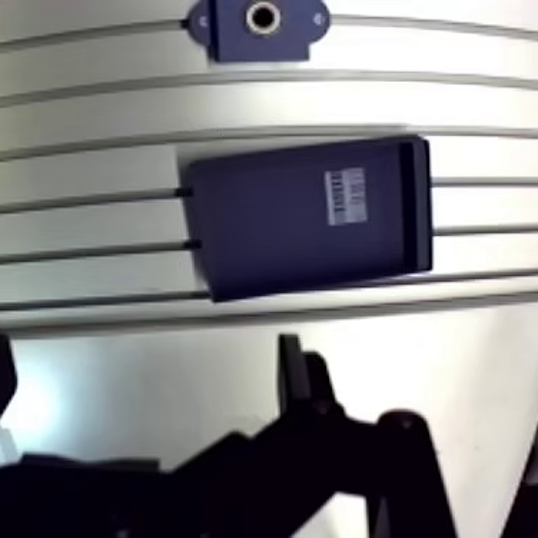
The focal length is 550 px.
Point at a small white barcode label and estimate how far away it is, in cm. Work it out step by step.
Location: (344, 179)
Endpoints: (344, 169), (349, 223)
Apparent size = √((349 − 344)² + (223 − 169)²) = 54 px
Actual size ≈ 5.0 cm
Depth = focal length × actual size ÷ apparent size = 550 × 5.0 ÷ 54 = 50.9 cm
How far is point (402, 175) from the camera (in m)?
0.48
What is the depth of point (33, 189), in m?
0.47
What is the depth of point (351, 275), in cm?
51.0
